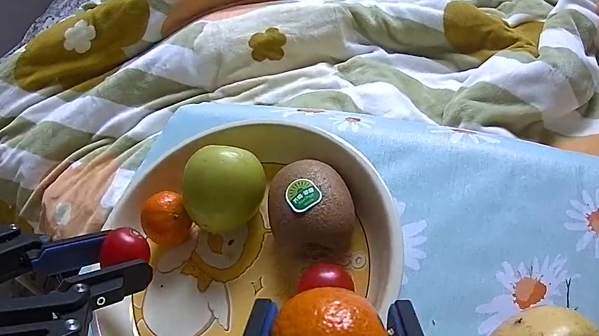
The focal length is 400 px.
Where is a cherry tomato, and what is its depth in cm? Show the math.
Pixel: (325, 275)
Edge pixels: (300, 277), (350, 276)
Apparent size = √((350 − 300)² + (277 − 276)²) = 50 px
Real size ≈ 2.7 cm
Depth = focal length × real size / apparent size = 400 × 2.7 / 50 = 21.6 cm
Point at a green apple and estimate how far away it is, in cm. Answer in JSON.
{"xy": [223, 188], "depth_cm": 22.4}
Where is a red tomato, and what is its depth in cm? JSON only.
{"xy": [125, 245], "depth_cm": 19.5}
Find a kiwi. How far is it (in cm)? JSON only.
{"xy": [311, 207], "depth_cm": 21.3}
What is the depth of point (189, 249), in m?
0.257
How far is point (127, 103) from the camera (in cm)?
64.1
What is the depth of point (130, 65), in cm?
65.4
